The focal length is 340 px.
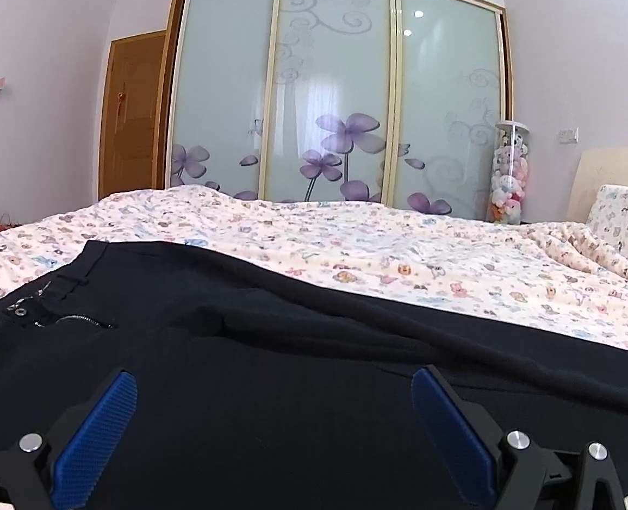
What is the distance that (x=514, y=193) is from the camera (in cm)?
184.7

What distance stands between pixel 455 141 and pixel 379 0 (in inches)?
46.03

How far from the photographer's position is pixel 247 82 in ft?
6.814

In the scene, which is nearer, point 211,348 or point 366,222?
point 211,348

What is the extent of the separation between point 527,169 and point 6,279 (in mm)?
2446

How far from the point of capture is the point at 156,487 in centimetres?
12.0

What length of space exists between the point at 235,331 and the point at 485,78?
256.2 centimetres

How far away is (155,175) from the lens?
219.5 cm

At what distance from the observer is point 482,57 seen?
193.1 cm

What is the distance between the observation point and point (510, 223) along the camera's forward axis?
6.133 ft

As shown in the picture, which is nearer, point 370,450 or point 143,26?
point 370,450

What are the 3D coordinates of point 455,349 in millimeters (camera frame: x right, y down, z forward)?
(139, 89, 294)

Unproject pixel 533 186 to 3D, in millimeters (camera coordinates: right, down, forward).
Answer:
(1412, -454, 1772)

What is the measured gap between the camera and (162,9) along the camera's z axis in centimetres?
231.9

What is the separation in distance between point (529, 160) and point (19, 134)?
3639mm

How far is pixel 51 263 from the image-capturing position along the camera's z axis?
40.2 cm

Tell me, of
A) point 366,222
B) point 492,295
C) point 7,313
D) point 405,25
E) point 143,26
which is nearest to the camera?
point 7,313

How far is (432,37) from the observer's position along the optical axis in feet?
6.316

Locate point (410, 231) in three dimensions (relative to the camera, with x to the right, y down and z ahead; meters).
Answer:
(0.314, -0.077, 1.051)

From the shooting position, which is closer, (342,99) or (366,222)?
(366,222)

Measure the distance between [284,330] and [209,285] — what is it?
0.161 meters

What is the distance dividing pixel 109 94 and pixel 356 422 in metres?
3.572

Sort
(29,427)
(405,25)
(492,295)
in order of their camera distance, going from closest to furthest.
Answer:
(29,427) < (492,295) < (405,25)
